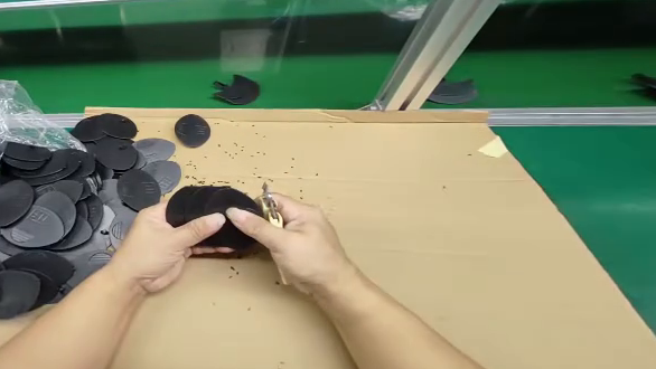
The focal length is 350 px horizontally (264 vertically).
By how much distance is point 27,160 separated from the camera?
337mm

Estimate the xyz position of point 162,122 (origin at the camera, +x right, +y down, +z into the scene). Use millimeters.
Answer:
(-219, -108, 469)

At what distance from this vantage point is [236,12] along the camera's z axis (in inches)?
57.88

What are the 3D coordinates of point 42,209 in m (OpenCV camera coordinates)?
(-0.279, 0.050, 0.305)

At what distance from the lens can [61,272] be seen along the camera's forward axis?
308 mm

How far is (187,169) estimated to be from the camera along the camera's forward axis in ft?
1.446

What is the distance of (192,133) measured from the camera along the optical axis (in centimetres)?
46.7

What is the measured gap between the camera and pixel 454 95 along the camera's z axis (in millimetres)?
618

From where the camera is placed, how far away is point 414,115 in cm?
55.4

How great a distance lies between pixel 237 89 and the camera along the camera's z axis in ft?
1.806

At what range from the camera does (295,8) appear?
938mm
